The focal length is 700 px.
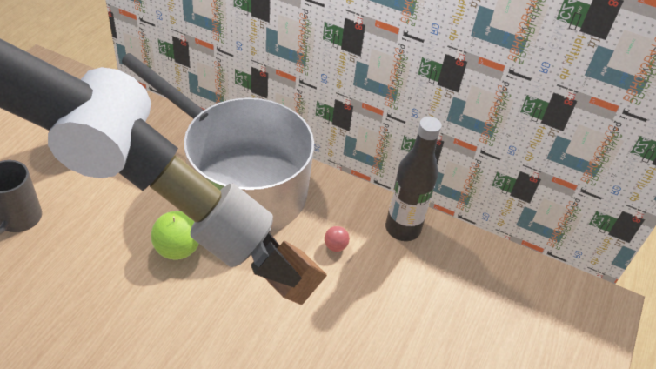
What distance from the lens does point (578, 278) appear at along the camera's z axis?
111.1 cm

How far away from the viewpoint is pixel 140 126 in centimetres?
66.0

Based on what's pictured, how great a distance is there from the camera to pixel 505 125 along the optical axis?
1284 millimetres

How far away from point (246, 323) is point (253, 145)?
349mm

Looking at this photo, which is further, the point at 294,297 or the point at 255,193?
the point at 255,193

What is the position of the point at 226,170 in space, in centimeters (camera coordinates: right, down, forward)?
(-17.2, -2.4, 119.5)

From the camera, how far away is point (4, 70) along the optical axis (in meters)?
0.596

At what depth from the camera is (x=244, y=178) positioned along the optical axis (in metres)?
1.185

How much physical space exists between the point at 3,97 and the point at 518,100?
88.3cm

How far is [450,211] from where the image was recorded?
1498 mm

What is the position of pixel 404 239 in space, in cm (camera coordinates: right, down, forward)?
(12.4, 8.9, 112.7)

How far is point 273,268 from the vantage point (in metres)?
0.674

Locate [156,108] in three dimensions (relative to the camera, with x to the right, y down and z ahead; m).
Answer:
(-0.315, -0.139, 1.287)

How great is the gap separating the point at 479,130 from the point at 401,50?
211 mm

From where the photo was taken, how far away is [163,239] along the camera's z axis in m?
1.024

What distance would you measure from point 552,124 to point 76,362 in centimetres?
86.1

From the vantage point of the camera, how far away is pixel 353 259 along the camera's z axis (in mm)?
1097

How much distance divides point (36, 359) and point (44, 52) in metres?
0.666

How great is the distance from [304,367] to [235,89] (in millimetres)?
760
